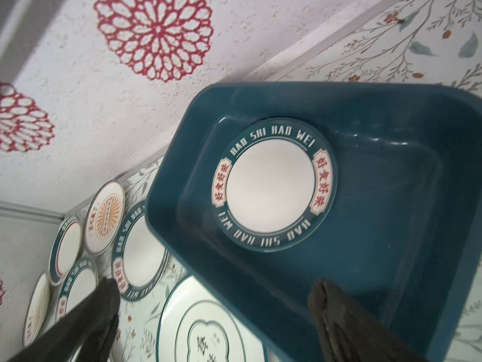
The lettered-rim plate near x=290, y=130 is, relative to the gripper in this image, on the right.
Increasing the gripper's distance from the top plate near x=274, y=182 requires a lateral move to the left.
